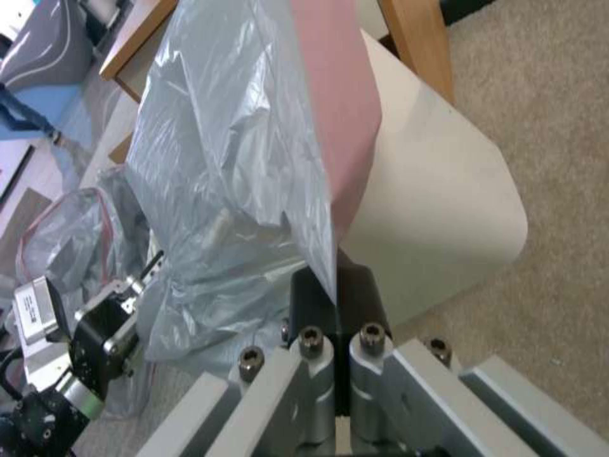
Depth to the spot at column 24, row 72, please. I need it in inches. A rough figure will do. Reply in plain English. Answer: The camera sees the spot at column 24, row 72 at a depth of 150 in.
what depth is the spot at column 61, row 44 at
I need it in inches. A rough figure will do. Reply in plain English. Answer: The camera is separated from the spot at column 61, row 44 by 156 in.
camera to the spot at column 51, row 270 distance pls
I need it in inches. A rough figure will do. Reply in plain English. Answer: The camera is separated from the spot at column 51, row 270 by 35 in.
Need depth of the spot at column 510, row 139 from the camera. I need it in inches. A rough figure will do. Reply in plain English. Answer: From the look of it, the spot at column 510, row 139 is 21 in from the camera.
